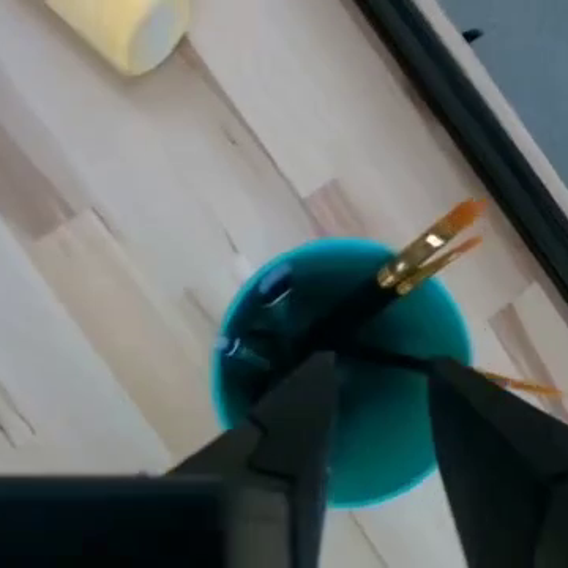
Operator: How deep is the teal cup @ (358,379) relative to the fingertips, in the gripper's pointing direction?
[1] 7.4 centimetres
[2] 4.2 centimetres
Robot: 1
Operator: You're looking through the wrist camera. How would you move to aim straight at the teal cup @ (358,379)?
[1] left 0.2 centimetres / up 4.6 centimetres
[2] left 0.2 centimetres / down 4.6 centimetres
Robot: 2
